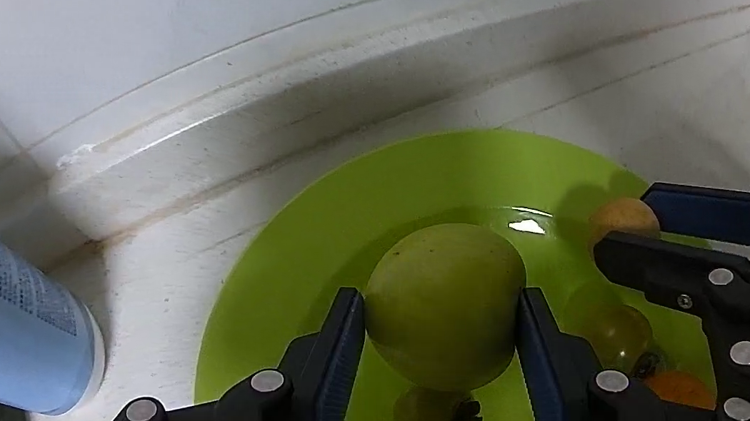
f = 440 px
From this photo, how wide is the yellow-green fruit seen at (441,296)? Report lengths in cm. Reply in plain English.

The width of the yellow-green fruit seen at (441,296) is 3.9 cm.

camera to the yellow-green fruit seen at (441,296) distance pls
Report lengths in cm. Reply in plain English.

Seen from the camera, the yellow-green fruit seen at (441,296) lies at a depth of 10.2 cm.

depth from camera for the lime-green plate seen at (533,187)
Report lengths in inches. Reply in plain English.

From where the picture was taken, the lime-green plate seen at (533,187) is about 7.2 in away.

